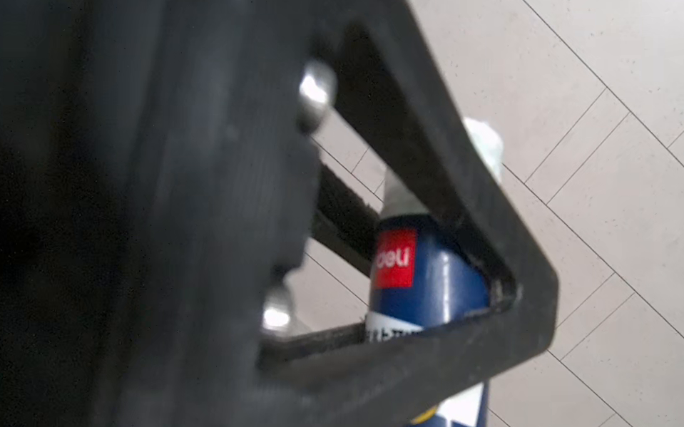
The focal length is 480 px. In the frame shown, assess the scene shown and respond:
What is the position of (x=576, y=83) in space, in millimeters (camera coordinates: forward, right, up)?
(555, 272, 136)

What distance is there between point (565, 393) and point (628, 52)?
413 mm

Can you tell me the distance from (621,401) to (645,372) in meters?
0.052

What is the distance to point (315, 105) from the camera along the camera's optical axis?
5.0 centimetres

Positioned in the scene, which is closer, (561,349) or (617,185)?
(617,185)

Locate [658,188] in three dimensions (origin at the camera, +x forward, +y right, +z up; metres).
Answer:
(0.543, 0.381, 0.028)

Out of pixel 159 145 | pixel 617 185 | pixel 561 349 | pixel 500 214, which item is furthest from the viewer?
pixel 561 349

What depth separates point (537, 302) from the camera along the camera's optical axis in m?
0.083

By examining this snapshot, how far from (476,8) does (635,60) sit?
186 mm

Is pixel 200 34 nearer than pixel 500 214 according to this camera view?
Yes

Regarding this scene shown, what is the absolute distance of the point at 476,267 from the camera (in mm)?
84

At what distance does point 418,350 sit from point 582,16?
1.930 feet

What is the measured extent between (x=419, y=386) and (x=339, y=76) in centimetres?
3.7

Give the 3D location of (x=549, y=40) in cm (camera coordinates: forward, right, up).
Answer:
(55.8, 23.8, 17.7)

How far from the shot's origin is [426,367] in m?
0.061

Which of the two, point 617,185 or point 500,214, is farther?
point 617,185

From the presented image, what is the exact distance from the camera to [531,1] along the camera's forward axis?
558 millimetres

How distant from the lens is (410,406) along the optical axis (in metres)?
0.058

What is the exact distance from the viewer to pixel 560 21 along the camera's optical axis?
552 millimetres

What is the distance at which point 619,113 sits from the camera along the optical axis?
54.6 cm

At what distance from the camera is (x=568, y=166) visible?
0.571m

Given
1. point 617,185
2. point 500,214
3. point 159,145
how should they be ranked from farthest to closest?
point 617,185 → point 500,214 → point 159,145
